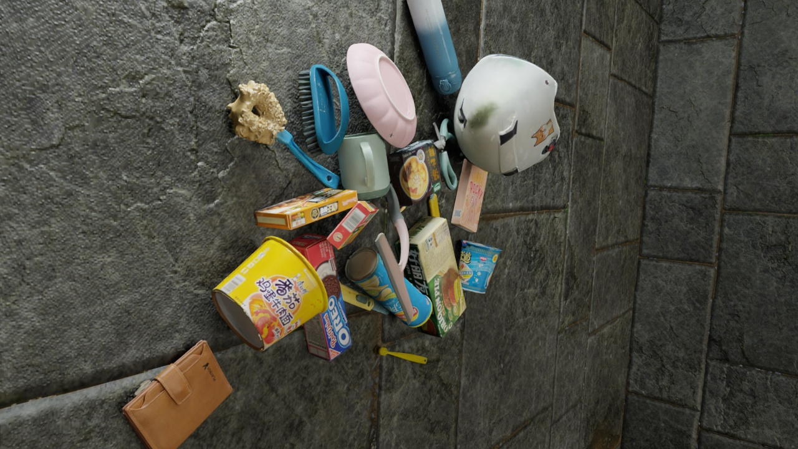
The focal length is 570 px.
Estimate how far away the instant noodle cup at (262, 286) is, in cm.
80.4
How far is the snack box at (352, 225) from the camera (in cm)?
93.0
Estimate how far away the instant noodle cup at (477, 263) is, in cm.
133.8
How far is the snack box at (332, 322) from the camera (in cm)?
93.8
